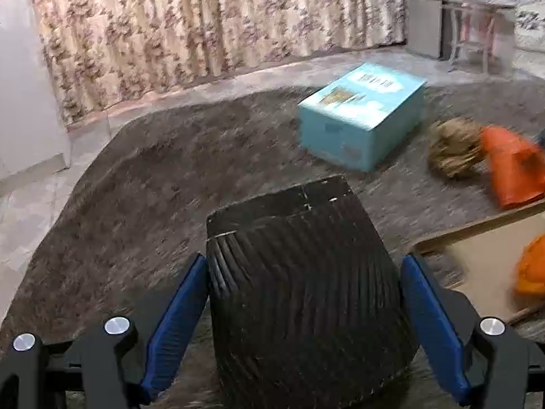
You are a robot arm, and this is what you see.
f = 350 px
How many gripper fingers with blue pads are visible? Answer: There are two gripper fingers with blue pads.
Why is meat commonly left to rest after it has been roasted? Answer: Resting allows the meat to retain more of its juices when it is carved.
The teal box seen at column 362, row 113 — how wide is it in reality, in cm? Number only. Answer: 8.3
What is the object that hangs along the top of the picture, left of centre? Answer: It is a curtain with a floral pattern.
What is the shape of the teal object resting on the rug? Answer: A rectangular box
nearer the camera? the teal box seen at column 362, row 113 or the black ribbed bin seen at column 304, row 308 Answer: black ribbed bin
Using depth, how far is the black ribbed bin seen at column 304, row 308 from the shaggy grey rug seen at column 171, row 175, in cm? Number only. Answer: 22.2
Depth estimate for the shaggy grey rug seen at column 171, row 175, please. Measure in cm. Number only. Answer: 28.5
